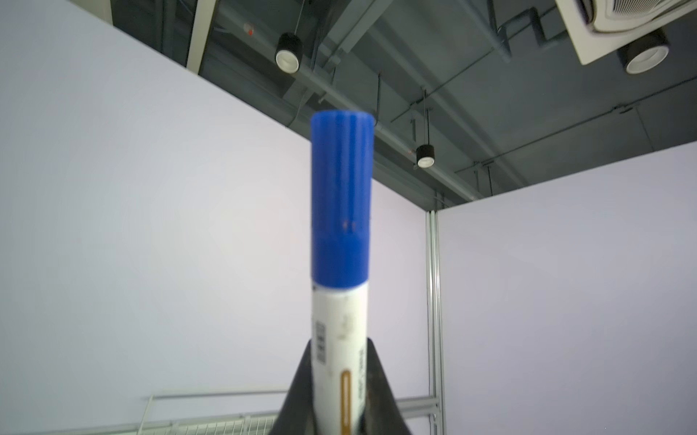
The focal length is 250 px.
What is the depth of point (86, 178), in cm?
35.3
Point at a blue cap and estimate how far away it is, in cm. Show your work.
Position in the image: (342, 129)
Edge pixels: (312, 199), (370, 199)
Apparent span = 370 - 312 = 58 px
Real span ≈ 1.2 cm
Distance from the camera = focal length · real span / apparent span = 250 · 1.2 / 58 = 5.2 cm
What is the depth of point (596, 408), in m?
0.502
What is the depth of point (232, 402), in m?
0.407
